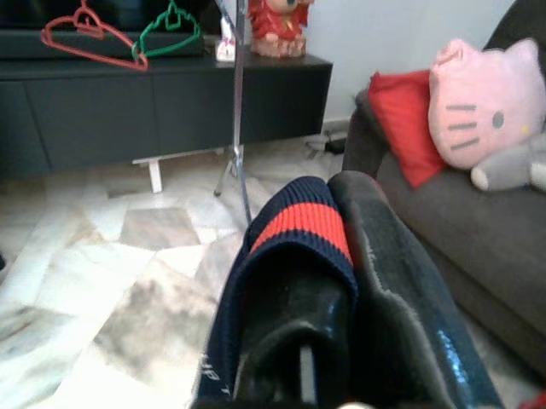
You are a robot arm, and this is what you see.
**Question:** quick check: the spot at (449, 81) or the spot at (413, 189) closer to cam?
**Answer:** spot at (449, 81)

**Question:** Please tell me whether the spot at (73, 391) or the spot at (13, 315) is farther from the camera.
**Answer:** spot at (13, 315)

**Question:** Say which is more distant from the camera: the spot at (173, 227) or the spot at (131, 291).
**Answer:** spot at (173, 227)

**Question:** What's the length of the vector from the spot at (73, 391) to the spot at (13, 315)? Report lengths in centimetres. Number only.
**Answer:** 32.3

